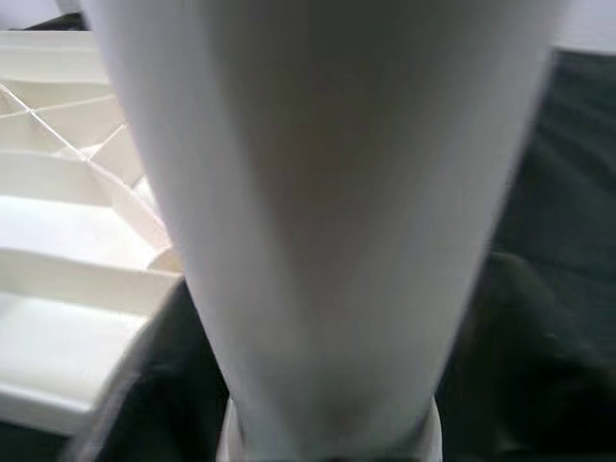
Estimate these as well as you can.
The z-distance from the camera to the leg at (318, 213) is 1.9 inches.
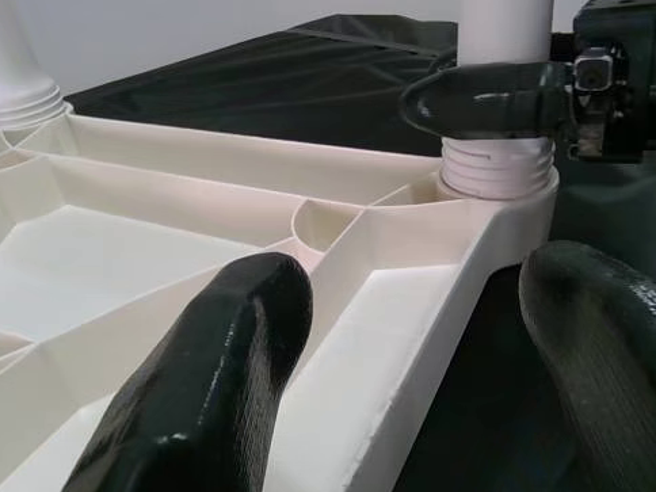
The z-distance from the camera to the surface at (367, 324) is 8.3 inches.
